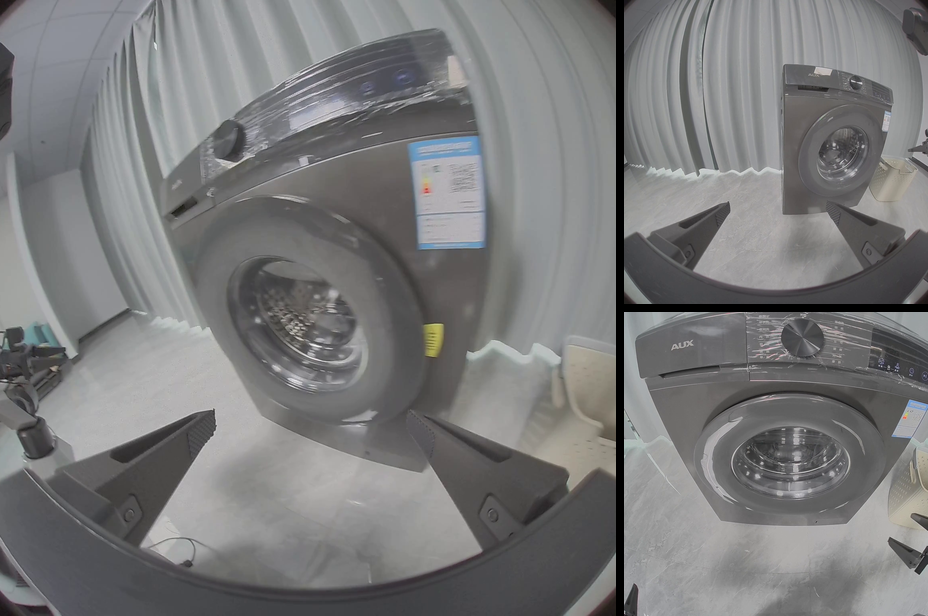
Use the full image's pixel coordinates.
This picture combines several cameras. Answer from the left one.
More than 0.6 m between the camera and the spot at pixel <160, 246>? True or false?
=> true
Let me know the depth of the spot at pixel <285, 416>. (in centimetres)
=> Depth: 61.1 cm.
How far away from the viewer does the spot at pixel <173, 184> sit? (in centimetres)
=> Somewhere near 35.2 cm.
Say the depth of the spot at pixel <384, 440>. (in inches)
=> Around 16.5 in.
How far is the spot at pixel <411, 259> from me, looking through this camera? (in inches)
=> Roughly 8.7 in from the viewpoint.
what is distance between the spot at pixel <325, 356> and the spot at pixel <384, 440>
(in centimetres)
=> About 25.0 cm apart.
